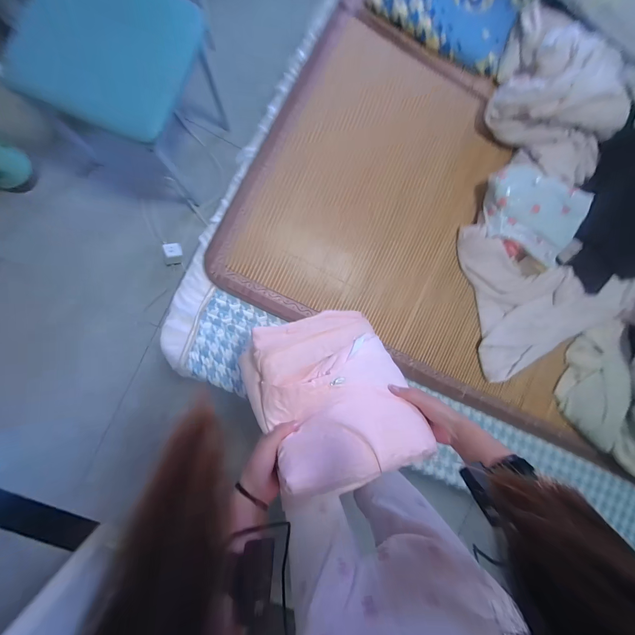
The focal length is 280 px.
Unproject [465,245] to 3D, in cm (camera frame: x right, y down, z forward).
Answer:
(38.8, -19.0, 73.0)

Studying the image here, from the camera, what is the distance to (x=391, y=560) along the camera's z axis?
0.499 meters

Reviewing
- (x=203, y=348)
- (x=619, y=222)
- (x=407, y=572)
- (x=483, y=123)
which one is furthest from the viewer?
(x=619, y=222)

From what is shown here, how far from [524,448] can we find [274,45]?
6.175ft

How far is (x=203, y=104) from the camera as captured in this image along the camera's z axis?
1.057 metres

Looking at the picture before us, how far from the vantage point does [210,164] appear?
3.626 ft

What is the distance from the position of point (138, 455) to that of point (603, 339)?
1786 millimetres

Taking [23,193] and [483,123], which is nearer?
[483,123]

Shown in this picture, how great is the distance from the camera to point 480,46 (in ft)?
2.342

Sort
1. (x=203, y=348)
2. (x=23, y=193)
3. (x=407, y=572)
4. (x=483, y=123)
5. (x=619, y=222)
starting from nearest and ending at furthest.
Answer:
(x=407, y=572) → (x=203, y=348) → (x=483, y=123) → (x=619, y=222) → (x=23, y=193)

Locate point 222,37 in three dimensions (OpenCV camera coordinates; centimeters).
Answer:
(-42.6, -125.0, 124.1)

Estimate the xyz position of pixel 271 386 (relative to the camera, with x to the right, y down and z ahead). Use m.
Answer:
(-0.073, 0.110, 0.442)

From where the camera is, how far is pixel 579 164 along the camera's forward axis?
75.0cm

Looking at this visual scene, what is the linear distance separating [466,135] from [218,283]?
73.1 centimetres

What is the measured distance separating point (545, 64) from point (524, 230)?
375 millimetres

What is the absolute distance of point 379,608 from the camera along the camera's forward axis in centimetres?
43.4

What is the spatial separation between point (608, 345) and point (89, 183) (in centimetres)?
184.9

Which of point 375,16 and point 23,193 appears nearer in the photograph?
point 375,16

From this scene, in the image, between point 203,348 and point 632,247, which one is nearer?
point 203,348

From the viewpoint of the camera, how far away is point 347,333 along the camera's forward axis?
51.4 cm

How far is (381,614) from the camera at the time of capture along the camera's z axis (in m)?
0.424

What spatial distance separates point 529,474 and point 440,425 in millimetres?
122

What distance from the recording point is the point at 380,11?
67.7cm
